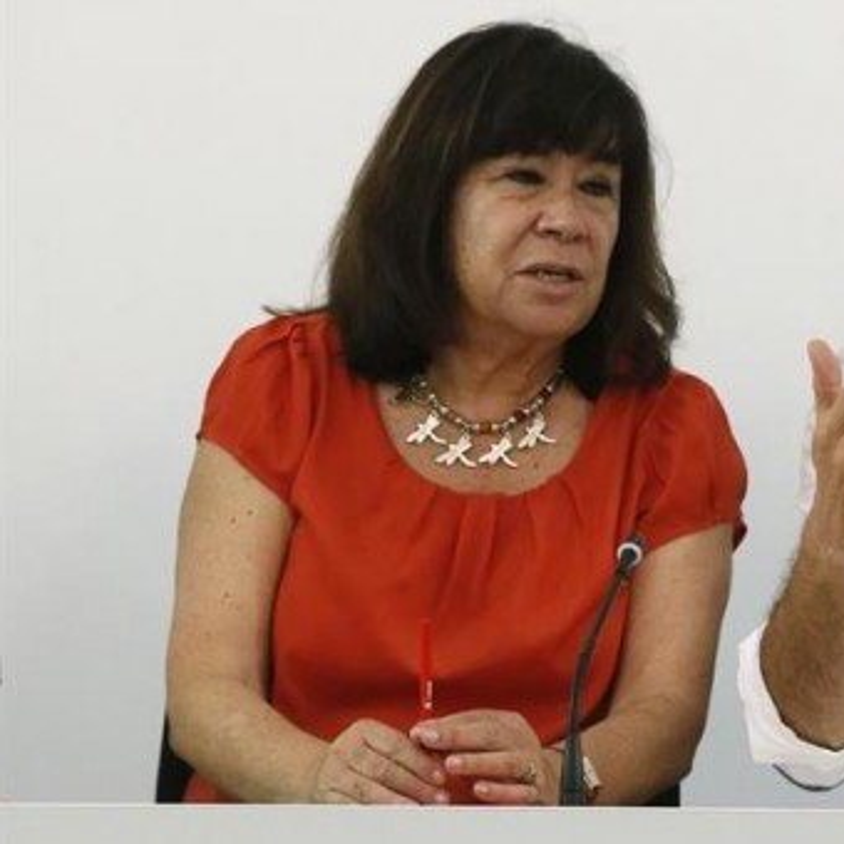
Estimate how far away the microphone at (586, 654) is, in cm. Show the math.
Edges: (628, 537), (565, 806)
True span across the view: about 21.8 cm
Span in pixels = sqrt((628 - 565)^2 + (806 - 537)^2) = 276 px
Focal length: about 5080 px
Distance from the camera = focal length * true span / span in pixels = 5080 * 21.8 / 276 = 401.2 cm
